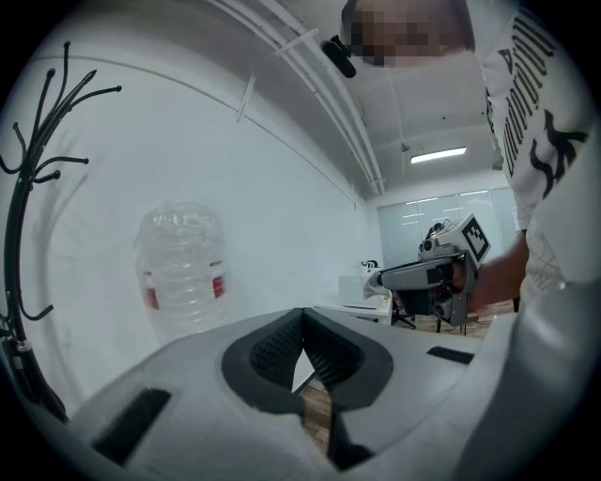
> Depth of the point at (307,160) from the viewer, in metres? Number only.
1.37
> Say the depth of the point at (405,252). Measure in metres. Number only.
2.86
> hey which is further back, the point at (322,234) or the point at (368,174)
point at (368,174)
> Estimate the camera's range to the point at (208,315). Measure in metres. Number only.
0.32
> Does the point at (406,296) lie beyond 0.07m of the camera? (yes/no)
yes
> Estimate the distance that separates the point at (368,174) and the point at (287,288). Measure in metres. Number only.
2.54
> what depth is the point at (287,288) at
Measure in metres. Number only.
0.95
